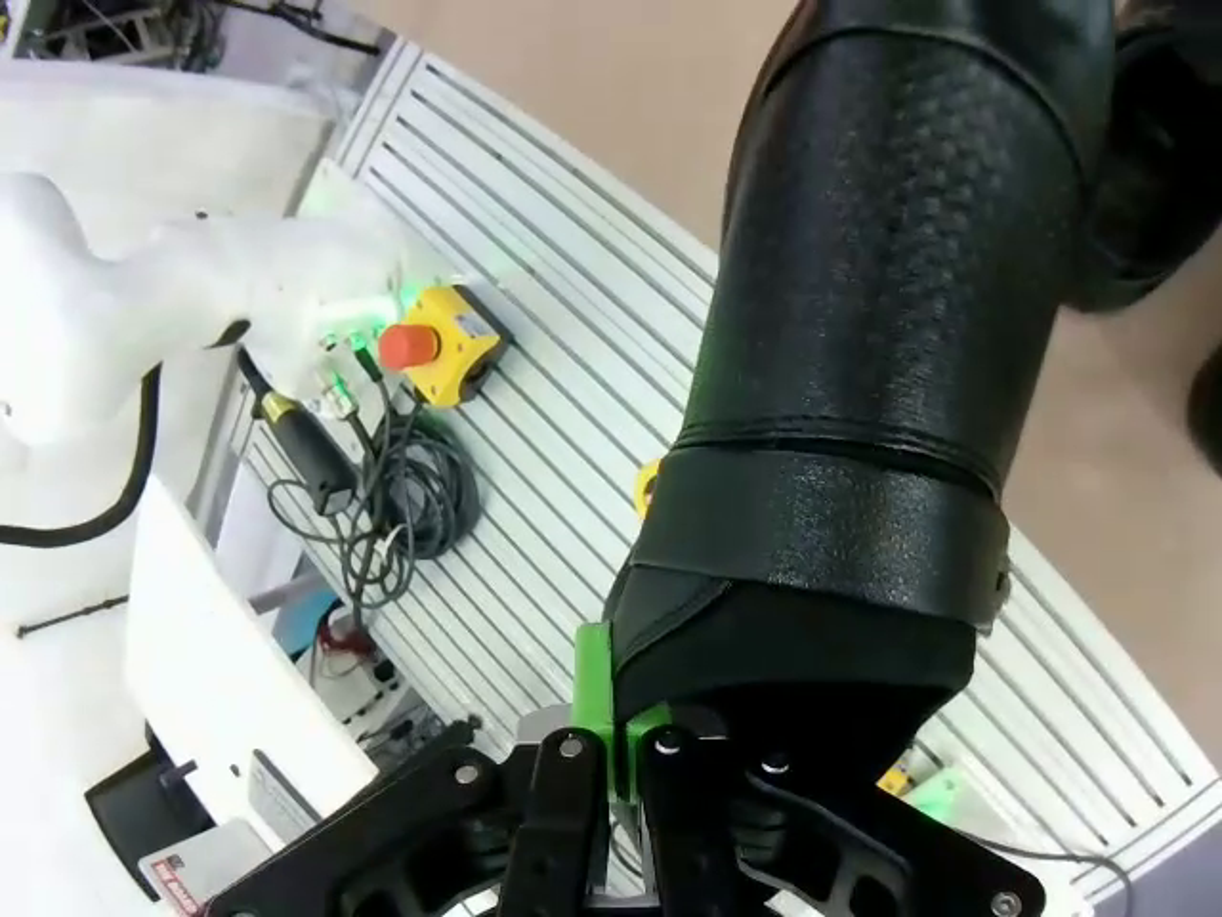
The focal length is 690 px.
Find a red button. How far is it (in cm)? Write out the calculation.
Position in the image: (405, 344)
Opposite edges: (379, 347), (440, 347)
Span in the image = 440 - 379 = 61 px
Real span ≈ 5.1 cm
Distance from the camera = focal length × real span / span in the image = 690 × 5.1 / 61 = 57.7 cm
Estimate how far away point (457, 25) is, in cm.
39.5
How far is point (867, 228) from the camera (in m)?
0.103
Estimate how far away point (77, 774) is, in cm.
197.2
